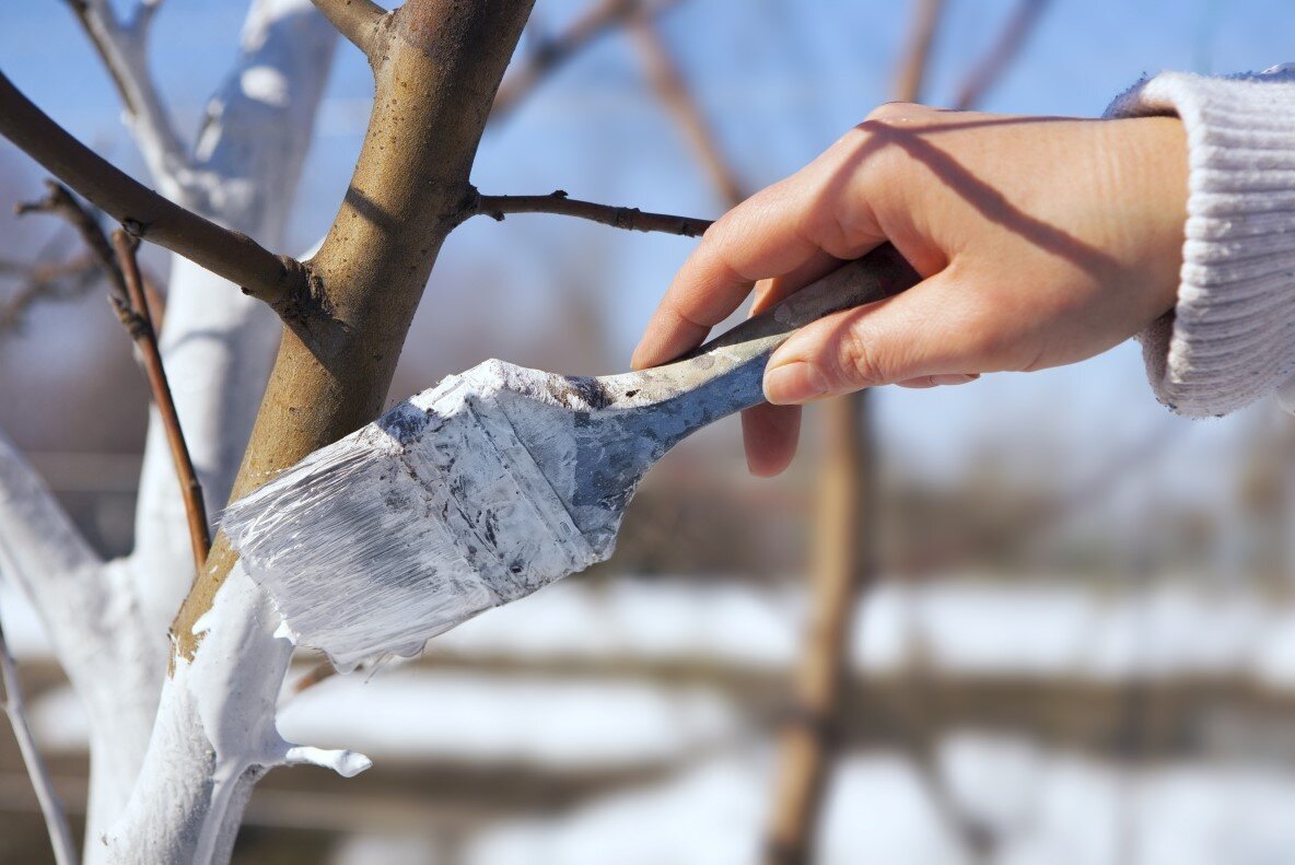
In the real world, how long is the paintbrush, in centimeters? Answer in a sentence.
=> In the real world, the longest dimension of the paintbrush is about 19.1cm.
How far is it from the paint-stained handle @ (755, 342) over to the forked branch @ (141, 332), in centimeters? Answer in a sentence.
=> Taking depth into account, the paint-stained handle @ (755, 342) and the forked branch @ (141, 332) are 22.3cm apart.
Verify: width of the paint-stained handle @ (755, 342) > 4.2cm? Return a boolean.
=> false
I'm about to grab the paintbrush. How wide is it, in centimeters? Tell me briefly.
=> The breadth of the paintbrush is about 6.0cm.
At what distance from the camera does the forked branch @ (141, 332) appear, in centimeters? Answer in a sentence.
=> Judging by eye, the forked branch @ (141, 332) is 48.0cm from the camera.
